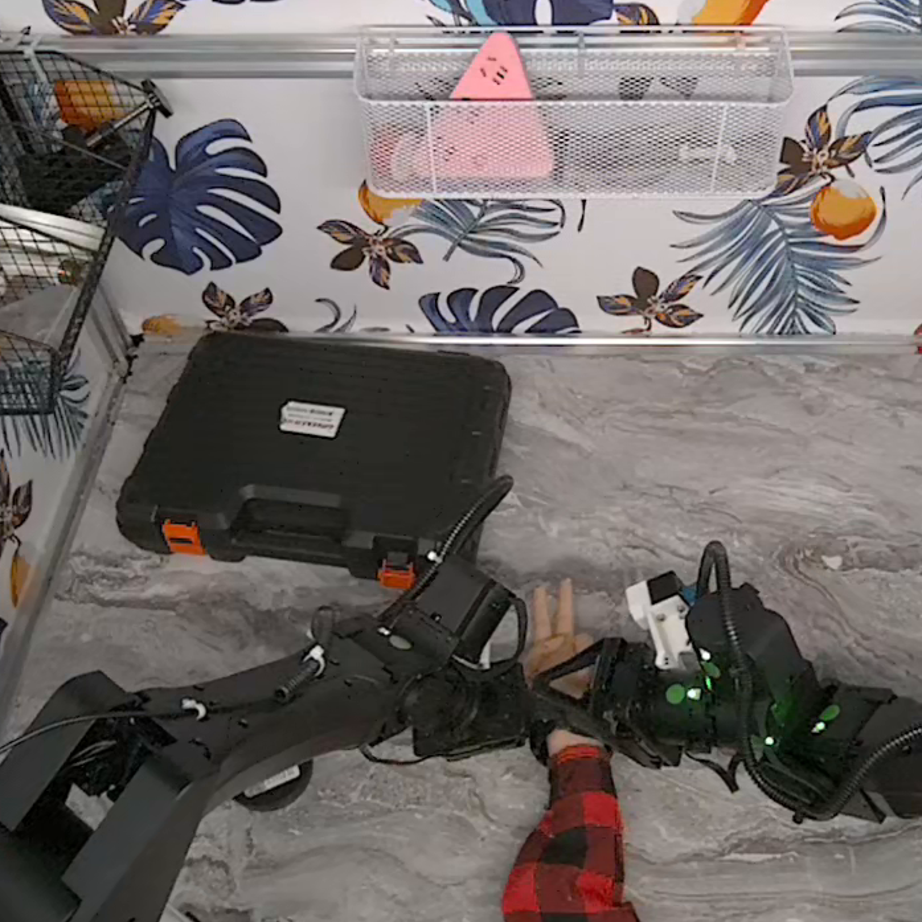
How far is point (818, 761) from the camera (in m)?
0.639
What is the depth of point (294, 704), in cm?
56.0
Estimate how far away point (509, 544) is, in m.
1.049
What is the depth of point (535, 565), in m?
1.037
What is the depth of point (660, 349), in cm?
129.0
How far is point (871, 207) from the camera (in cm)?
112.3
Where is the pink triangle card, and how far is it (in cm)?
(491, 128), 92.8 cm
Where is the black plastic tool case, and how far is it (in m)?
(351, 449), 1.067 m
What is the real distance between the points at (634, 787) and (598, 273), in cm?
61.4
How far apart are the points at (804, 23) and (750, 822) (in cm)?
74.4
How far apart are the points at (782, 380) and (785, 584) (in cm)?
29.4
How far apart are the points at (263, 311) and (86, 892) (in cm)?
91.3
